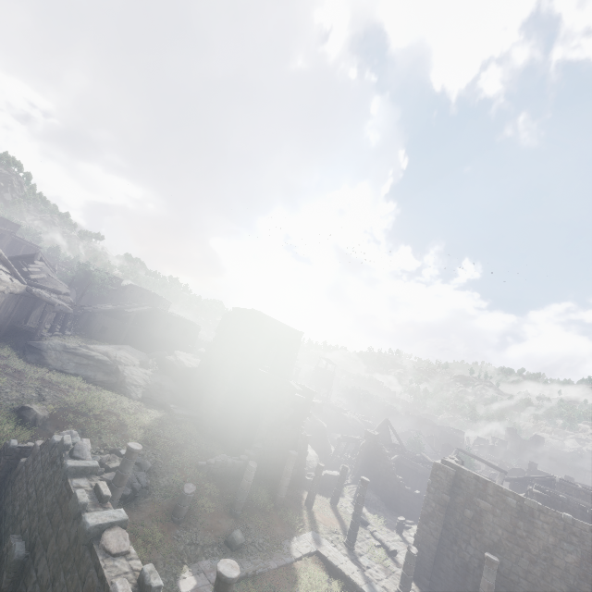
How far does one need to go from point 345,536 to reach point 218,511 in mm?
9354

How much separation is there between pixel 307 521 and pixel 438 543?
309 inches

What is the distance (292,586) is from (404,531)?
1483 centimetres

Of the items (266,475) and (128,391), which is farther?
(128,391)

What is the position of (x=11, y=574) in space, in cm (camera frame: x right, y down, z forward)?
(-679, 666, 707)

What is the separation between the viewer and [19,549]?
285 inches

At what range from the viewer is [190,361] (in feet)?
98.7

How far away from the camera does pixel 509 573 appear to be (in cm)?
1550

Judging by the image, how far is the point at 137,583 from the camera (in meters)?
5.32

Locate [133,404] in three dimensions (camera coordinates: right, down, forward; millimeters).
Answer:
(-11800, 7900, 21516)

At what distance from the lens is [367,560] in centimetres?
1755

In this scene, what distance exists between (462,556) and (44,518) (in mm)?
20535

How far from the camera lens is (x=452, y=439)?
78.6 m

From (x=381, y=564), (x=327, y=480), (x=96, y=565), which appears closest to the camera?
(x=96, y=565)

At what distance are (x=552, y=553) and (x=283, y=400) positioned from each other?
633 inches

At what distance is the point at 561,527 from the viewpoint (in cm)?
1506

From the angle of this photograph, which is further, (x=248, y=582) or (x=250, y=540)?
(x=250, y=540)

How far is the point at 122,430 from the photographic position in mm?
17266

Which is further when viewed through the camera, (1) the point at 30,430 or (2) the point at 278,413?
(2) the point at 278,413

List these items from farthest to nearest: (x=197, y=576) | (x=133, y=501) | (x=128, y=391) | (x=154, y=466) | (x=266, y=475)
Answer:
(x=128, y=391) → (x=266, y=475) → (x=154, y=466) → (x=133, y=501) → (x=197, y=576)

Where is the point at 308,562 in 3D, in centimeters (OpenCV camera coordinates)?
(62, 1323, 1468)

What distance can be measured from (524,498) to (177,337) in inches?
1363

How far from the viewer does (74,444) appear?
9664 millimetres
